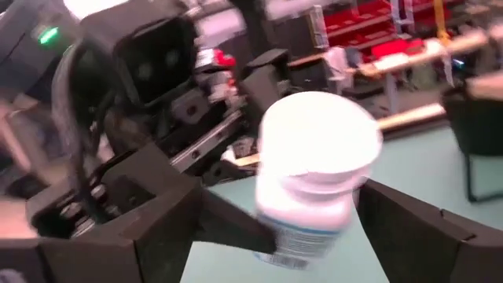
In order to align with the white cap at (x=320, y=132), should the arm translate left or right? For the white cap at (x=320, y=132), it's right.
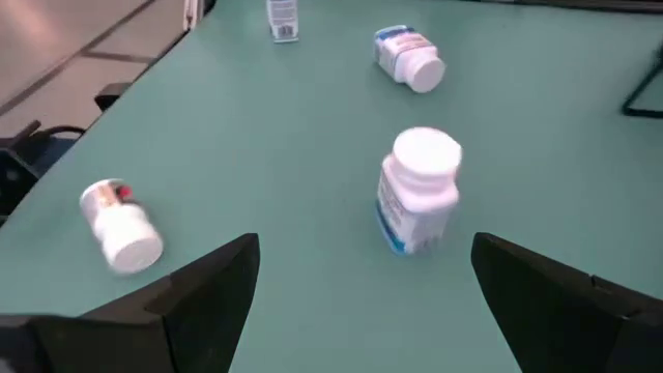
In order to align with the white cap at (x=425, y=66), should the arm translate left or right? For the white cap at (x=425, y=66), it's right.
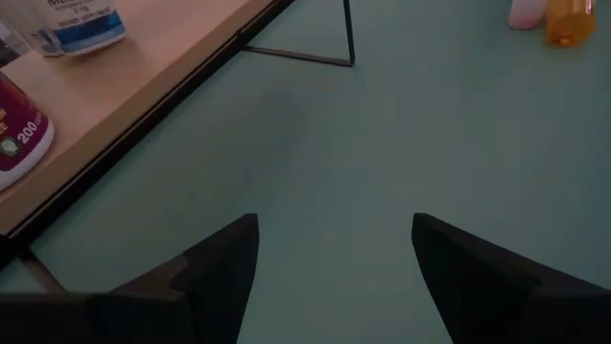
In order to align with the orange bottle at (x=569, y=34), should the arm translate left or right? For the orange bottle at (x=569, y=34), it's right.
